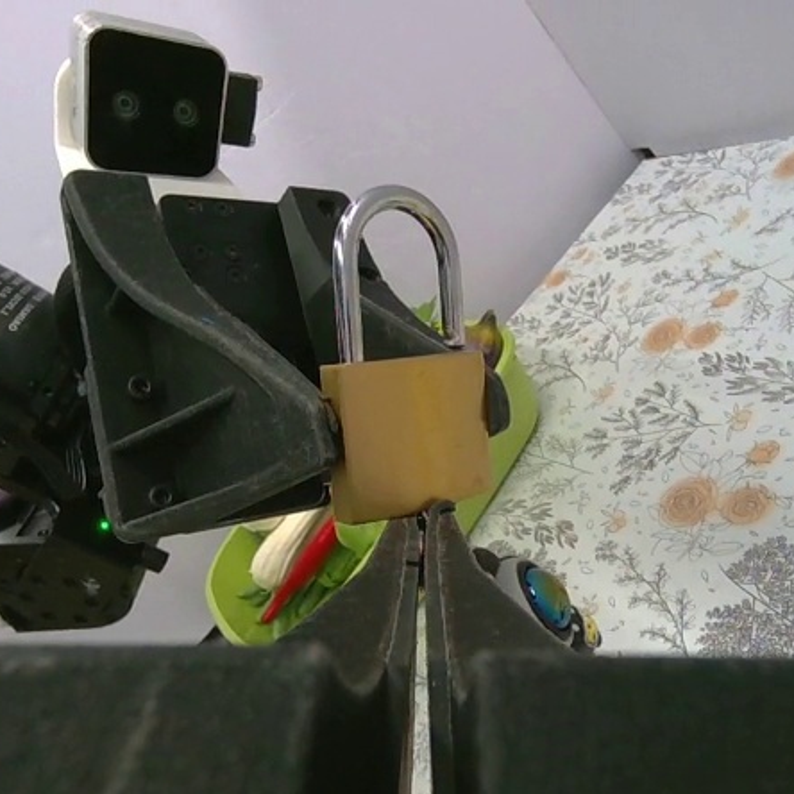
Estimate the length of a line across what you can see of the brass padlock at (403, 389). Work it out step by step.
Physical span ~ 6.7 cm
Edge pixels: (384, 186), (416, 512)
Span in pixels = sqrt((416 - 384)**2 + (512 - 186)**2) = 328 px
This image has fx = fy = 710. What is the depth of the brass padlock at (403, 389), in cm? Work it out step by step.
Depth = focal length * physical span / span in pixels = 710 * 6.7 / 328 = 14.5 cm
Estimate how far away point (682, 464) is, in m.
0.481
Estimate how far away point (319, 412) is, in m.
0.131
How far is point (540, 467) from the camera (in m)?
0.589
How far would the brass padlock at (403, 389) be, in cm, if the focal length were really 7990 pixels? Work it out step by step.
Depth = focal length * physical span / span in pixels = 7990 * 6.7 / 328 = 163.2 cm
